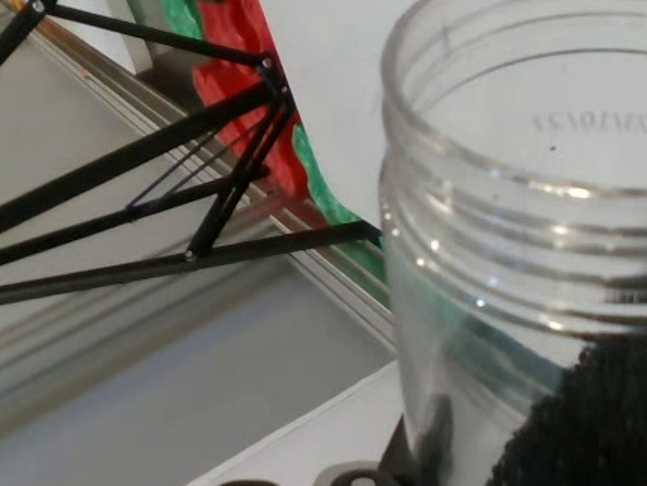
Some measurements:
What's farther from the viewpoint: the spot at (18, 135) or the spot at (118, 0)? The spot at (18, 135)
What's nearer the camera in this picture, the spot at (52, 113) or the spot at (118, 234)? The spot at (118, 234)
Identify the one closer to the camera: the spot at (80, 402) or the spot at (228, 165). The spot at (80, 402)
